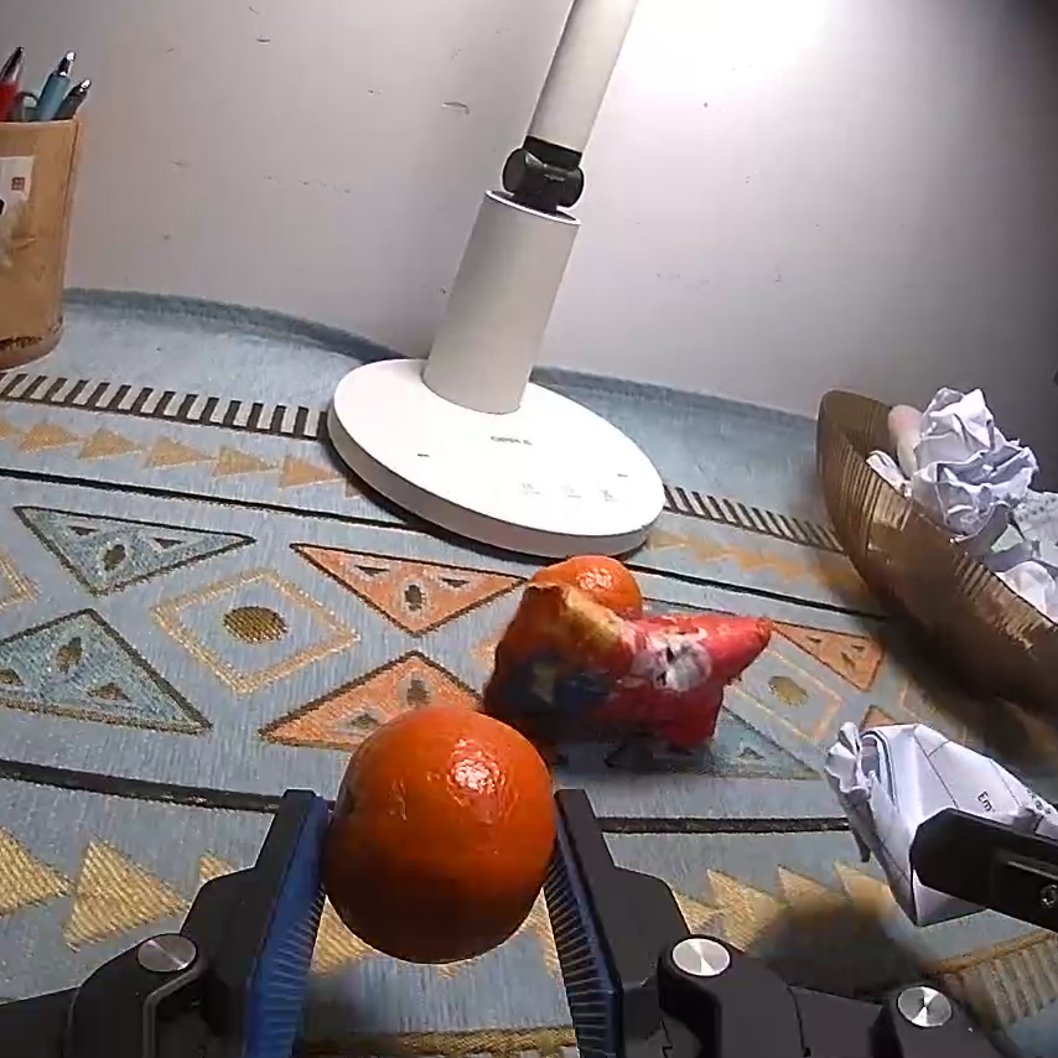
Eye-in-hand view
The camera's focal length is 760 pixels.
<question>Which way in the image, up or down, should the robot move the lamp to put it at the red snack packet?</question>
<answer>down</answer>
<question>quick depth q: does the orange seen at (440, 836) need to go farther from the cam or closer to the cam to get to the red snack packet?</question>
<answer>farther</answer>
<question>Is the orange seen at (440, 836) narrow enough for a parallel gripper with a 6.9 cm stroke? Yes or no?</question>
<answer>yes</answer>
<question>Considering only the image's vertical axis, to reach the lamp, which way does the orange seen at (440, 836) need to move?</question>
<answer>up</answer>
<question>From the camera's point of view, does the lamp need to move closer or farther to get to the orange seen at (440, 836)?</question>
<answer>closer</answer>
